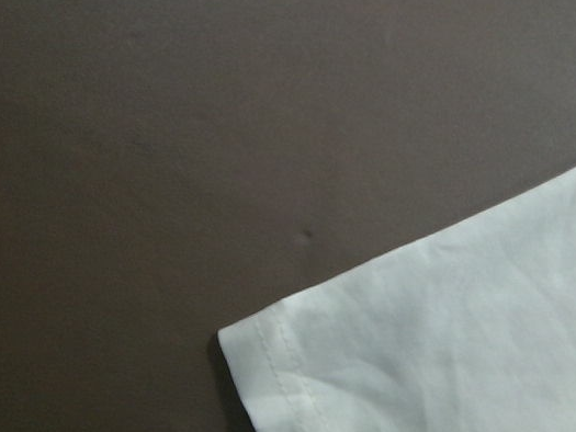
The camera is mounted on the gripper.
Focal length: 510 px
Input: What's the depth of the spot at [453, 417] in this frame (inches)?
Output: approx. 6.0in
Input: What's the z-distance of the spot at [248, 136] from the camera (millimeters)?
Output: approx. 166mm
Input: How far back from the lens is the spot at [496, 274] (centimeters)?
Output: approx. 16.1cm
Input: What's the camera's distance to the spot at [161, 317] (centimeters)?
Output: approx. 15.5cm
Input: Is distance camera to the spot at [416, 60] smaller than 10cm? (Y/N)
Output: N
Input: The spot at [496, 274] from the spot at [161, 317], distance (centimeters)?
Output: approx. 10.4cm
